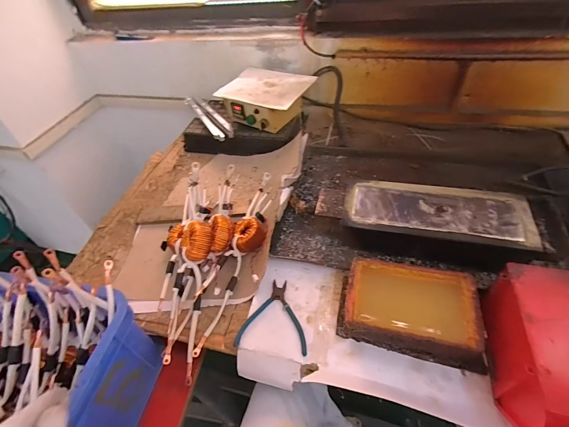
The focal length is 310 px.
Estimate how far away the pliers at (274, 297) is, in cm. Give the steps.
Opposite edges: (286, 281), (234, 346)
True size parallel to the image plane ≈ 15.5 cm
Size in the image = √((286 - 234)² + (346 - 281)²) = 83 px
Depth = focal length · true size / size in the image = 310 · 15.5 / 83 = 57.9 cm
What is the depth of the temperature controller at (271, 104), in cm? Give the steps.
Opposite edges: (212, 94), (301, 106)
True size parallel to the image plane ≈ 27.5 cm
Size in the image = √((301 - 212)² + (106 - 94)²) = 90 px
Depth = focal length · true size / size in the image = 310 · 27.5 / 90 = 94.7 cm
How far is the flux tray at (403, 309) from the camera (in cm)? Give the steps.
Opposite edges: (340, 302), (484, 325)
True size parallel to the image plane ≈ 24.7 cm
Size in the image = √((484 - 340)² + (325 - 302)²) = 146 px
Depth = focal length · true size / size in the image = 310 · 24.7 / 146 = 52.4 cm
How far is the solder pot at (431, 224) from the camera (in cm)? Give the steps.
Opposite edges: (342, 215), (540, 237)
True size parallel to the image plane ≈ 40.9 cm
Size in the image = √((540 - 342)² + (237 - 215)²) = 199 px
Depth = focal length · true size / size in the image = 310 · 40.9 / 199 = 63.7 cm
